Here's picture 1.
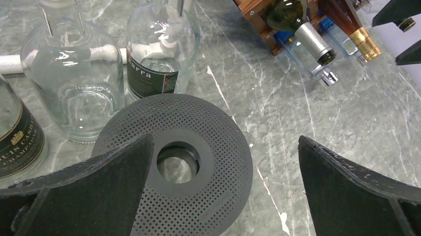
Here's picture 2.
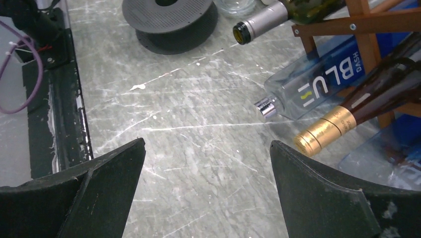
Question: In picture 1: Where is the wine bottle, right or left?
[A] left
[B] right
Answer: [B]

